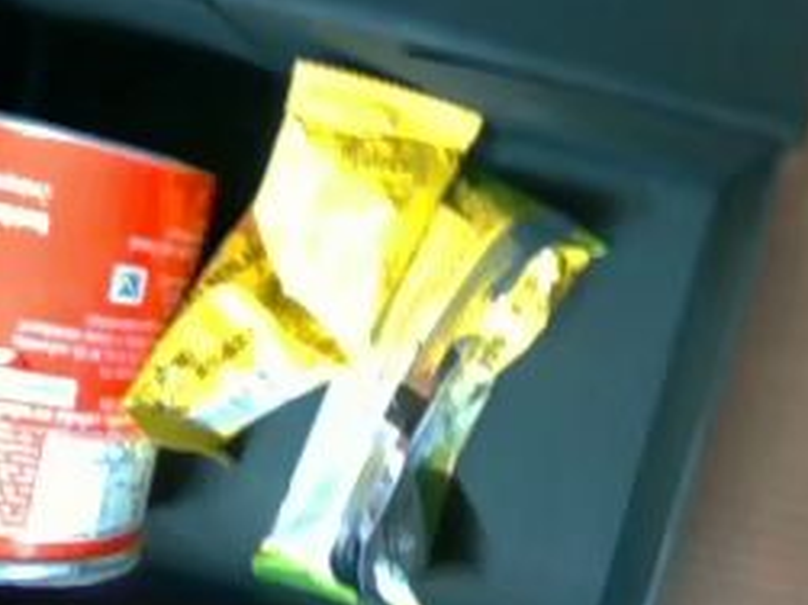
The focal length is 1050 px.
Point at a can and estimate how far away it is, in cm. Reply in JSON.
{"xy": [56, 230], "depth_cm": 22.3}
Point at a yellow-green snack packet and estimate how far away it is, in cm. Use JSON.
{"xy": [300, 281], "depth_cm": 24.9}
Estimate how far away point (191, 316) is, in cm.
24.7
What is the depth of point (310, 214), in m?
0.24
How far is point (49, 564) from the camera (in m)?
0.23
